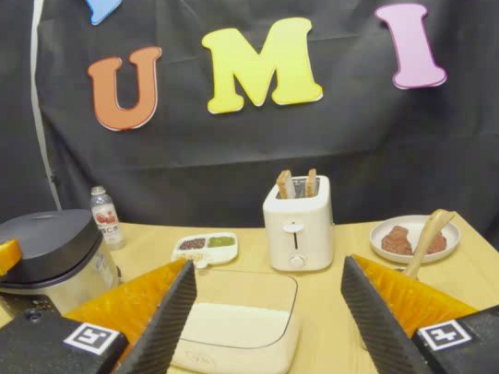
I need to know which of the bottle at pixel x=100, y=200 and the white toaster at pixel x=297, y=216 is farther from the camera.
I think the bottle.
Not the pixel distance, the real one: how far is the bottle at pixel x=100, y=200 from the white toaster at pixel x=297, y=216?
It comes to 0.518 m.
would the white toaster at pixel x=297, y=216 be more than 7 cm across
yes
